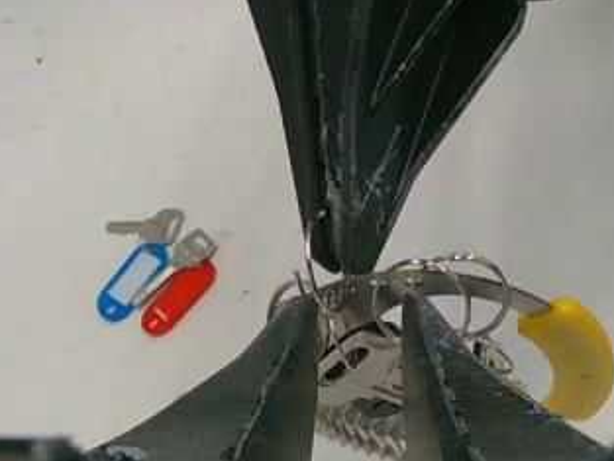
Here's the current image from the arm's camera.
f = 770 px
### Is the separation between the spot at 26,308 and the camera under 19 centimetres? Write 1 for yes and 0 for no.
0

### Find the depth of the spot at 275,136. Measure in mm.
~443 millimetres

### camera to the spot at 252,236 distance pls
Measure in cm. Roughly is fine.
~41 centimetres

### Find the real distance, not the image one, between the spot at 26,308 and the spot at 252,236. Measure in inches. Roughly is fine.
~6 inches

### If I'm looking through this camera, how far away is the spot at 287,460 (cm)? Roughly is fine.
~10 centimetres

